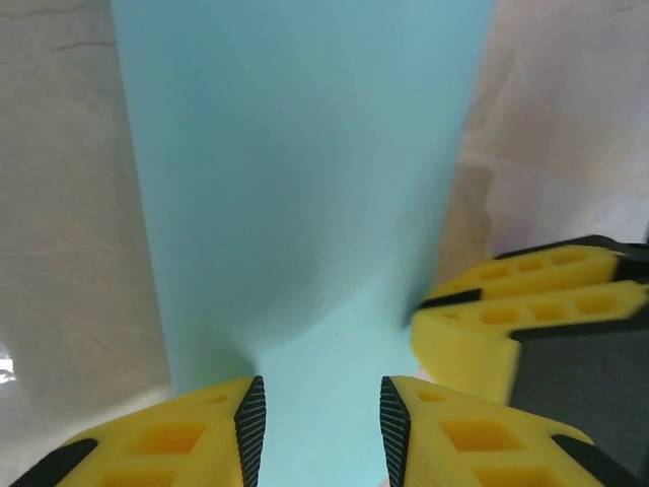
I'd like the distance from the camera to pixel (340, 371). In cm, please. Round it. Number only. 13
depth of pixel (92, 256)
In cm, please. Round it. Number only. 8
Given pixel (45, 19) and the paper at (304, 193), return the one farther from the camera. paper at (304, 193)
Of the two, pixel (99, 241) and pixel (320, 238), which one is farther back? pixel (320, 238)
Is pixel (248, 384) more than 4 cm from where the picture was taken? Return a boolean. true
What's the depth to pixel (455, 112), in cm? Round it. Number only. 11
